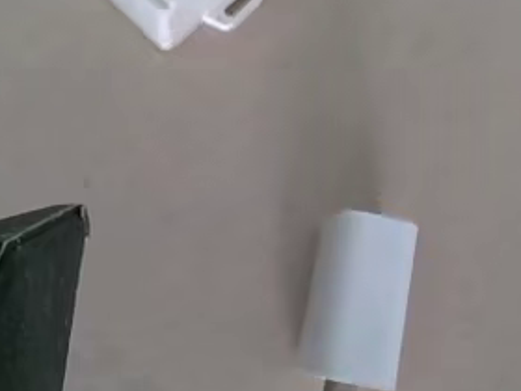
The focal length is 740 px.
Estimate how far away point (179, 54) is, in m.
0.249
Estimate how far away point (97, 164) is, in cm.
23.7
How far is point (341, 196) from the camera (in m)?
0.243
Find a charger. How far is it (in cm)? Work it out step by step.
Pixel: (361, 291)
Endpoints: (303, 319), (403, 334)
Size in the image = √((403 - 303)² + (334 - 319)²) = 101 px
Real size ≈ 3.0 cm
Distance = focal length × real size / size in the image = 740 × 3.0 / 101 = 22.0 cm
